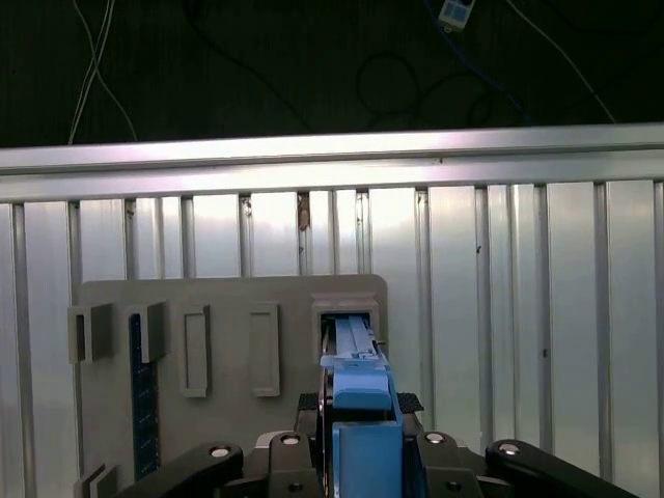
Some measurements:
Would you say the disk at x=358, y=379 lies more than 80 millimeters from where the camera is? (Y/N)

Y

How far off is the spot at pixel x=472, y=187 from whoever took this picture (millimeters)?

278 millimeters, roughly.

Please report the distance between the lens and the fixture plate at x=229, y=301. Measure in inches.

10.7 inches or so.

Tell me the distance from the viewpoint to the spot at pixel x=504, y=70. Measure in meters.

About 1.081 meters.

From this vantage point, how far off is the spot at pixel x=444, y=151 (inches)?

Roughly 10.9 inches from the viewpoint.

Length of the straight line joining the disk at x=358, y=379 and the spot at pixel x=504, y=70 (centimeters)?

Around 117.7 centimeters.

